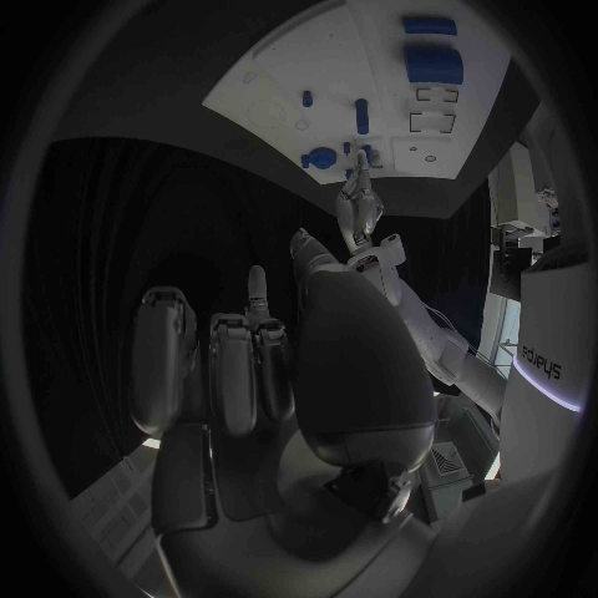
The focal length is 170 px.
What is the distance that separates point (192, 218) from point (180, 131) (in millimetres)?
439

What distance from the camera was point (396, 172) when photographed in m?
0.328

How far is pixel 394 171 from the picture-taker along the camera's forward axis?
32.5cm

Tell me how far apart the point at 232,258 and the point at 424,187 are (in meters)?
0.745

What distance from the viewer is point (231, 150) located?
0.977 ft

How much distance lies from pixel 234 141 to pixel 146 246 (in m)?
0.525

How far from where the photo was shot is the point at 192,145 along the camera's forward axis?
0.254m

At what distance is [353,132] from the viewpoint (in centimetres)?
23.3

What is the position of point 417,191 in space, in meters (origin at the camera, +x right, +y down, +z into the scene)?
(0.378, -0.262, 0.394)

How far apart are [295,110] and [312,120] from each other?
1.31 inches

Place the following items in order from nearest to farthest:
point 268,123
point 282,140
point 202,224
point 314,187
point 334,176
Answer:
1. point 268,123
2. point 282,140
3. point 334,176
4. point 314,187
5. point 202,224

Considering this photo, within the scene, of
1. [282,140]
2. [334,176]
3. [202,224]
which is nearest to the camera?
[282,140]

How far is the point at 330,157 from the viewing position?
0.304m

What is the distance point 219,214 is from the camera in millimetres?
658

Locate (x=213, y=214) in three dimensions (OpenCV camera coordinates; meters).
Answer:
(-0.351, -0.286, 0.639)

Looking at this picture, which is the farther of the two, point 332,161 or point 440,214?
point 440,214

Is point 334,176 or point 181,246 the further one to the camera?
point 181,246

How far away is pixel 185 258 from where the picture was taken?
58.3 cm

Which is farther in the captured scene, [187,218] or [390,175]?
[187,218]

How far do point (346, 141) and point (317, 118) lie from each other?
8.1cm

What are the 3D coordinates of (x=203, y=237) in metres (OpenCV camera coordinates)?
(-0.390, -0.206, 0.635)

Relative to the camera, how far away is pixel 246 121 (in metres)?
0.215

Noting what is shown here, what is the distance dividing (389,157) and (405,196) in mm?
251
